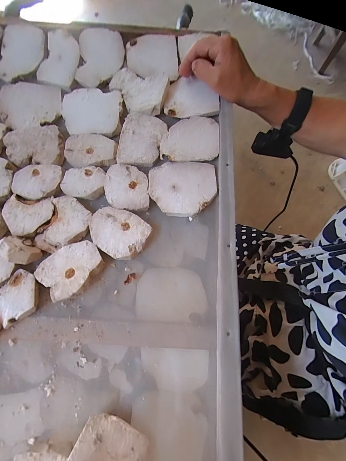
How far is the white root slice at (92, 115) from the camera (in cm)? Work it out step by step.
Endpoints: (61, 112), (122, 112)
Real span ≈ 10.1 cm
Span in the image = 122 - 61 = 61 px
Focal length ≈ 210 px
Depth = focal length × real span / span in the image = 210 × 10.1 / 61 = 34.8 cm
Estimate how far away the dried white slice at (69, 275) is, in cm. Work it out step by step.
Endpoints: (43, 285), (96, 247)
Real span ≈ 8.2 cm
Span in the image = √((96 - 43)² + (285 - 247)²) = 65 px
Depth = focal length × real span / span in the image = 210 × 8.2 / 65 = 26.5 cm
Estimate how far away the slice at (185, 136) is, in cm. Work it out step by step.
Endpoints: (160, 140), (219, 140)
Real span ≈ 8.9 cm
Span in the image = 219 - 160 = 59 px
Depth = focal length × real span / span in the image = 210 × 8.9 / 59 = 31.7 cm
